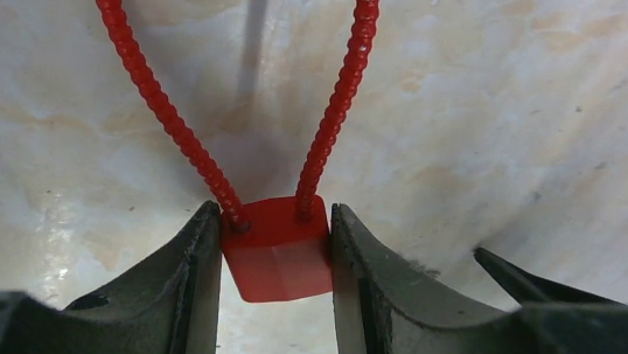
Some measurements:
Fingertips to the red lock @ <279, 258>: how far in inches? Just the number.
=> 0.8
